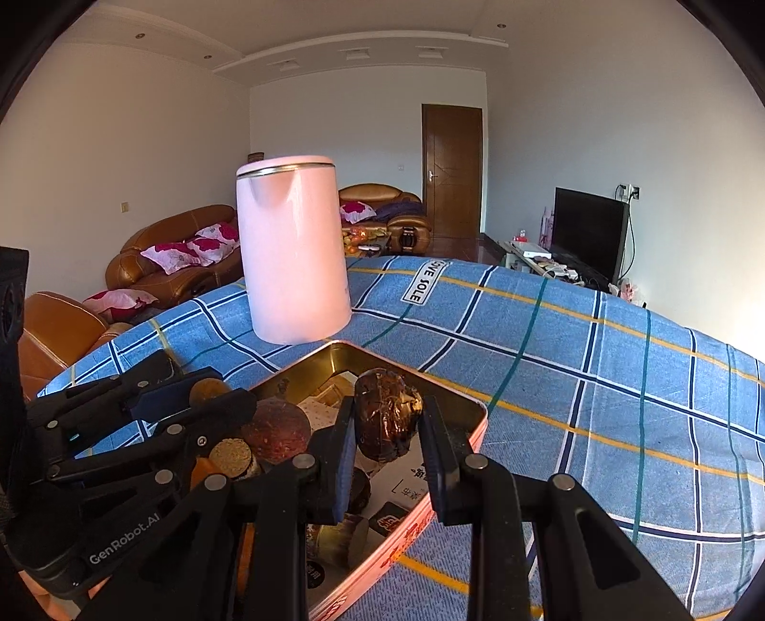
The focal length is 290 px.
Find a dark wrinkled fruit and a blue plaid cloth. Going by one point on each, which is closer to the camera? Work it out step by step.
Dark wrinkled fruit: at (386, 406), depth: about 10.3 cm
Blue plaid cloth: at (596, 389), depth: about 24.1 cm
Compare the depths: 10.3 < 24.1
Answer: dark wrinkled fruit
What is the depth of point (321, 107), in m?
3.28
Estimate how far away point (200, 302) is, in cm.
37.7
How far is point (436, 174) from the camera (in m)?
3.85
